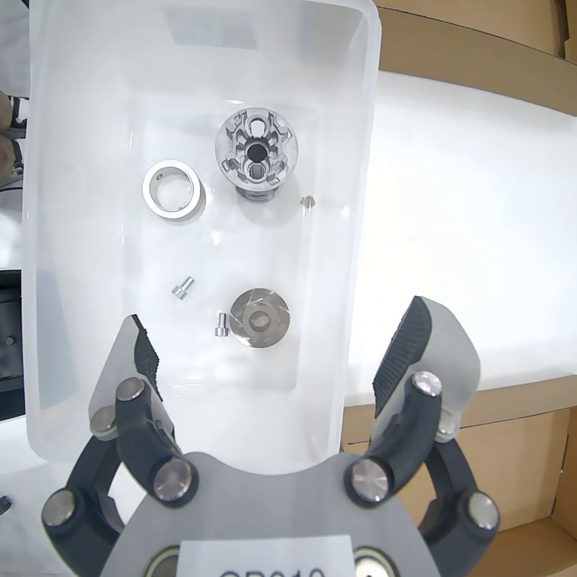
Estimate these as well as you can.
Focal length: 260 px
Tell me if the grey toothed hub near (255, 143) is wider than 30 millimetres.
yes
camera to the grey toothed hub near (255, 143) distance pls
roughly 7.2 inches
